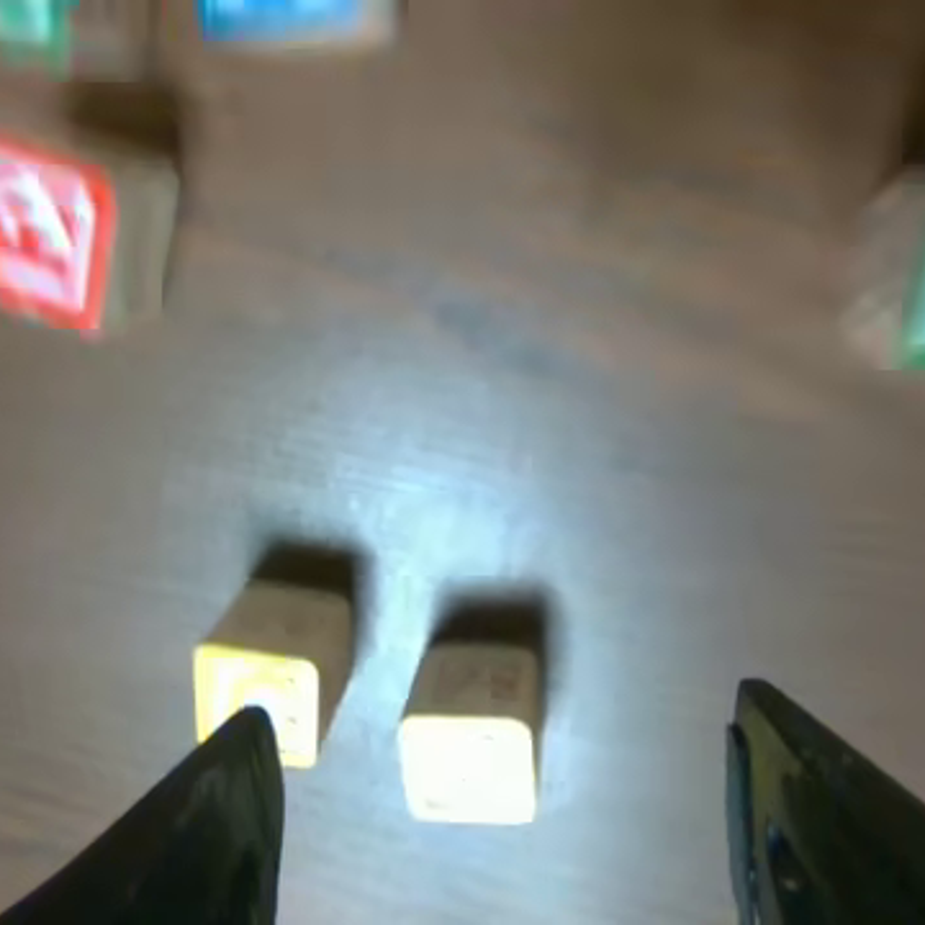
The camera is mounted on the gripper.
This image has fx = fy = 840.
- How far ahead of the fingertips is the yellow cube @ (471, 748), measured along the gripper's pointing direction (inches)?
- Approximately 3 inches
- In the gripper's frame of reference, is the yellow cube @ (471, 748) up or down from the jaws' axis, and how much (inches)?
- Down by 3 inches
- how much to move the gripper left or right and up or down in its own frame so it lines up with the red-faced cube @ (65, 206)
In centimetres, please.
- Left by 8 centimetres; up by 5 centimetres
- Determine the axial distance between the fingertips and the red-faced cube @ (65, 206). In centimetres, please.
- Approximately 9 centimetres
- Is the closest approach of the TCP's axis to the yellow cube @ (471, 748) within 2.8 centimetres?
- No
